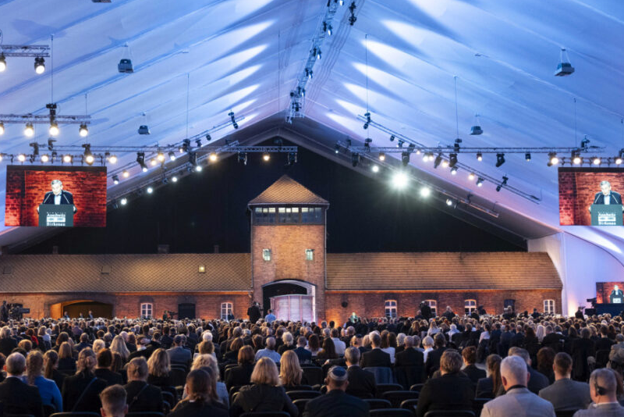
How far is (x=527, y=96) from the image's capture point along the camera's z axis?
83.6 feet

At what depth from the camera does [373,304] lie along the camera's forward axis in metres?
47.0

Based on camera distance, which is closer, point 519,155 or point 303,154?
point 519,155

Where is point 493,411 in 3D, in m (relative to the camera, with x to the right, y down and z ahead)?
(1.33, 1.48, 6.24)

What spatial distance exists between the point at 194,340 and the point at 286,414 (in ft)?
38.2

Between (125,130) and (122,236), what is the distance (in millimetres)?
20009

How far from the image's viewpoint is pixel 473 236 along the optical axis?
50751 mm

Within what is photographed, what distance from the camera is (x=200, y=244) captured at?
164 feet

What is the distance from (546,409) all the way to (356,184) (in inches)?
1742

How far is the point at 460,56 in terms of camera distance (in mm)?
24027

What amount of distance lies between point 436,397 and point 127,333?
401 inches

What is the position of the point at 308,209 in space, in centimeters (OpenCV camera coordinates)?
(-19, 6, 4697)

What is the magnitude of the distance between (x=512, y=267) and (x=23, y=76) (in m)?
33.9

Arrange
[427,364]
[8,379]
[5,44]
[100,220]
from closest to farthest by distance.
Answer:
1. [8,379]
2. [427,364]
3. [5,44]
4. [100,220]

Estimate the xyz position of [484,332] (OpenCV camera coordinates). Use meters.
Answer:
(4.31, 3.08, 21.28)

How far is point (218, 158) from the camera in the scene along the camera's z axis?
50.0 meters

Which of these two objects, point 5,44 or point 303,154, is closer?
point 5,44

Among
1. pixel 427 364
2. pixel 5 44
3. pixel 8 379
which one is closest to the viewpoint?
pixel 8 379

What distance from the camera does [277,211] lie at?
46.9 meters

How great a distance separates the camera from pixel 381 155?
3248 centimetres

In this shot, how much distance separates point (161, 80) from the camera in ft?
84.6

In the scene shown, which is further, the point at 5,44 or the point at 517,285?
the point at 517,285

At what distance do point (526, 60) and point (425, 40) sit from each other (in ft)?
9.82
